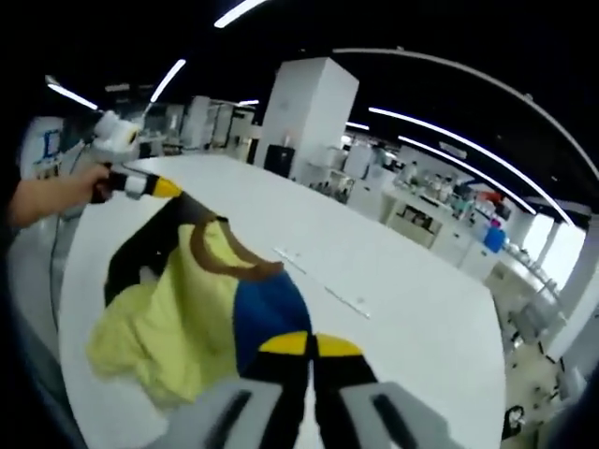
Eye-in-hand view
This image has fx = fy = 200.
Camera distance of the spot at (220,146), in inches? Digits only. 185.7
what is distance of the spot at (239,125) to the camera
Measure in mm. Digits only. 4476
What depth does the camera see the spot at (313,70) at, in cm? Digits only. 219.5
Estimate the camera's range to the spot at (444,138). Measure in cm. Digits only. 411.1
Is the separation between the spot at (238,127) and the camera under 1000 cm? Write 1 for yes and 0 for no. 1
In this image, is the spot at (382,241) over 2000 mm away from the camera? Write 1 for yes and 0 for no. 0
